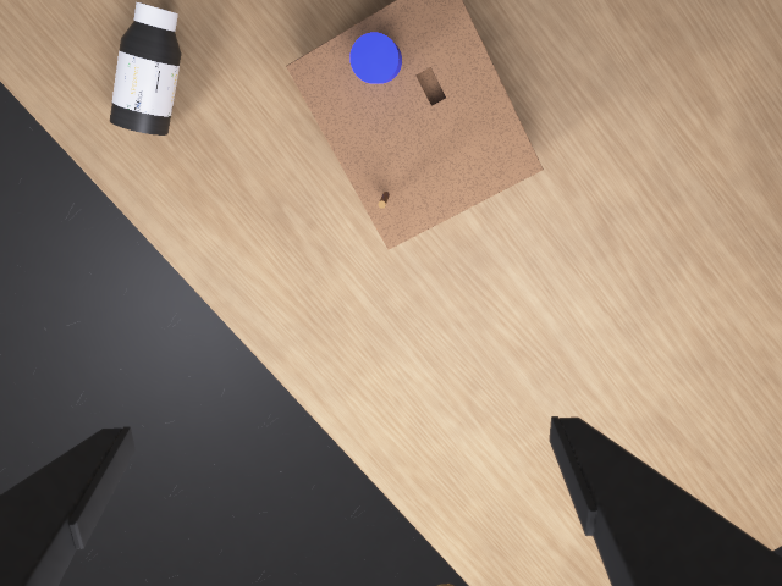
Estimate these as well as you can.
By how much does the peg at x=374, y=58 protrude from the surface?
Roughly 1.8 in
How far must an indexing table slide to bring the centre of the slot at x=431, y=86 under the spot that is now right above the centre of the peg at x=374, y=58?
Roughly 1.5 in
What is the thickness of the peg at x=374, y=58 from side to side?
Roughly 1.2 in
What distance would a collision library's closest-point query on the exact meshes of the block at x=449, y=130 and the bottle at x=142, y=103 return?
Roughly 3.7 in
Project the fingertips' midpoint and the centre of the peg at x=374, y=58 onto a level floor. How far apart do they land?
Roughly 3.5 in
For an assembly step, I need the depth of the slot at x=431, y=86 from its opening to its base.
Roughly 0.5 in
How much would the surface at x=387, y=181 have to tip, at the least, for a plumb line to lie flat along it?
Roughly 90°
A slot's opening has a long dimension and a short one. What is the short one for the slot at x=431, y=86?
Roughly 0.5 in
